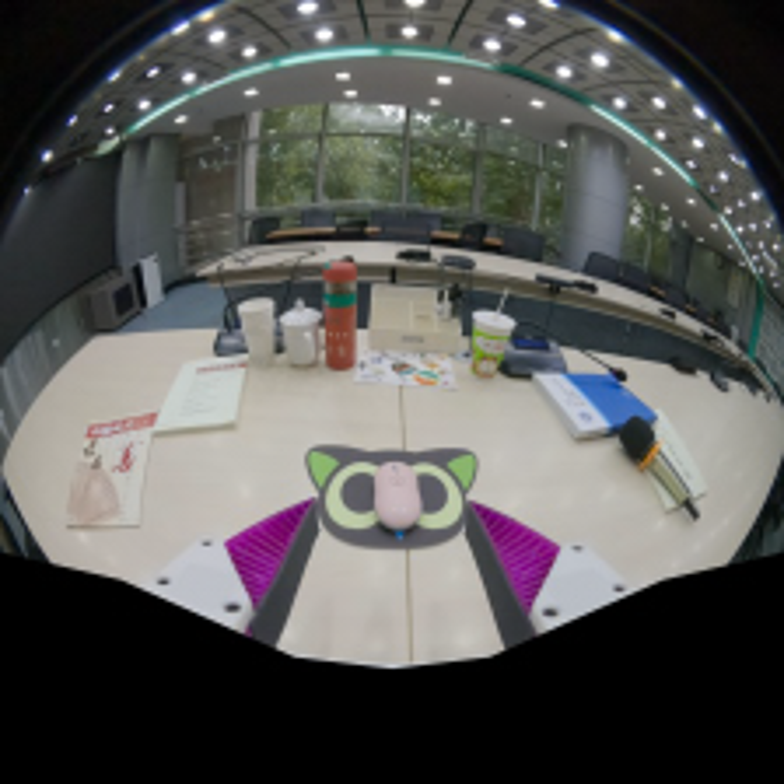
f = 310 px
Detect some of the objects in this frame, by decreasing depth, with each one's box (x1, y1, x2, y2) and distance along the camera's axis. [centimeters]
beige storage box: [368, 284, 462, 354], 73.4 cm
black microphone: [214, 262, 248, 357], 67.3 cm
colorful sticker sheet: [354, 350, 458, 388], 66.7 cm
blue folder: [567, 374, 658, 434], 58.1 cm
white lidded mug: [280, 298, 322, 368], 57.9 cm
white paper cup: [472, 312, 514, 378], 57.4 cm
white lidded mug: [238, 298, 276, 368], 56.4 cm
red thermos bottle: [322, 259, 357, 371], 54.2 cm
white booklet: [154, 354, 248, 434], 52.9 cm
cat-shaped mouse pad: [304, 444, 480, 550], 41.2 cm
pink computer mouse: [374, 462, 424, 532], 36.1 cm

